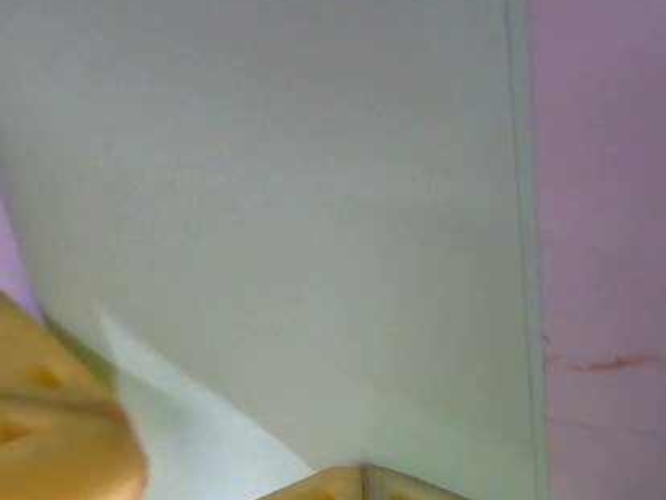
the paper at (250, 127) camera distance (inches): 3.4
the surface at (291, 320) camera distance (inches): 3.7
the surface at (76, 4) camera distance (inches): 4.3
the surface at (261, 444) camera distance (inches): 4.5
